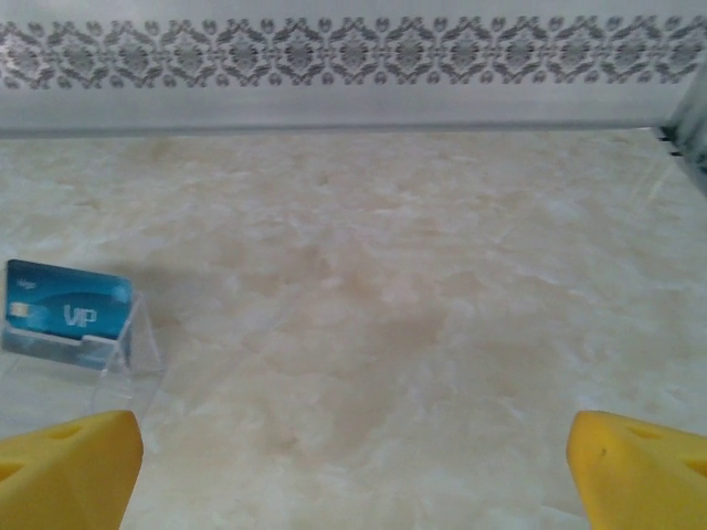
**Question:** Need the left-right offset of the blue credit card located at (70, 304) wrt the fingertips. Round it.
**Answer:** 7 in to the left

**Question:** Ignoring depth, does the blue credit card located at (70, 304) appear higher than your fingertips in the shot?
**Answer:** yes

